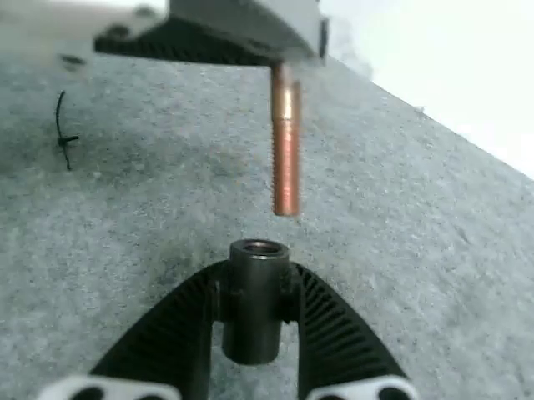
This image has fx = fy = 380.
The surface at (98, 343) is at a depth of 18.6cm.
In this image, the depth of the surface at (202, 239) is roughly 24.5cm.
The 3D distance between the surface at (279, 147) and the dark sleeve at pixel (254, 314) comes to 5.2cm.
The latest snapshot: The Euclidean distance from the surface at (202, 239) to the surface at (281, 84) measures 14.7cm.
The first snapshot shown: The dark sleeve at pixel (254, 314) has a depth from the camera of 11.5cm.
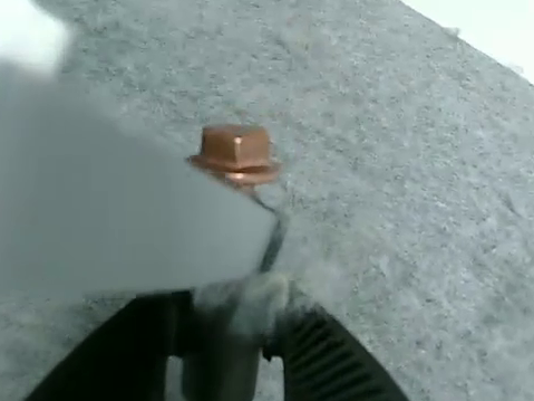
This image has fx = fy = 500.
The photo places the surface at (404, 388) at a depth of 20.7cm.
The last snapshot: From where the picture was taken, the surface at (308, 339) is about 10.6cm away.
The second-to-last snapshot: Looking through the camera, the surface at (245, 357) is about 11.7cm away.
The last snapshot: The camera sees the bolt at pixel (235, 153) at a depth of 11.9cm.
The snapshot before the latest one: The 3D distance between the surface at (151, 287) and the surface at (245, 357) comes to 11.4cm.
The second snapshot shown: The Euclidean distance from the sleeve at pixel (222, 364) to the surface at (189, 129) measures 18.4cm.
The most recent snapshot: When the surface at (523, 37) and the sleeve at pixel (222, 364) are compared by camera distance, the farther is the surface at (523, 37).
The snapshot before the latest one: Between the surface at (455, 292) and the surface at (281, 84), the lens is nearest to the surface at (281, 84).
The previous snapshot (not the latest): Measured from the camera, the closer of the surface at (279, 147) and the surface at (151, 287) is the surface at (279, 147).
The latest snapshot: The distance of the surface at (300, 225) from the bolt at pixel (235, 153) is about 13.8cm.
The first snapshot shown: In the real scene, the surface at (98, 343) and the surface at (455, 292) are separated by 22.6cm, point to point.
